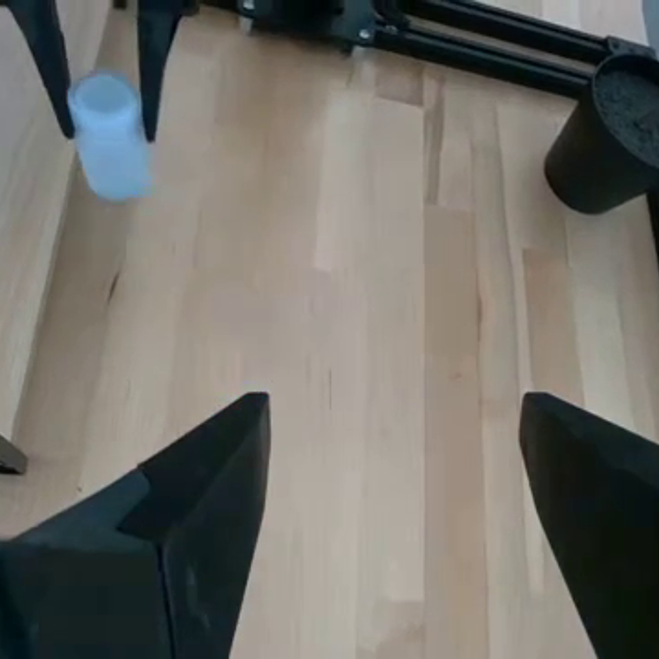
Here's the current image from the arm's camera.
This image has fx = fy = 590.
The width across the white bottle at (105, 99) works out to 3.1 cm.
The span of the white bottle at (105, 99) along its longest direction is 6.5 cm.
The white bottle at (105, 99) lies at roughly 26.2 cm from the camera.
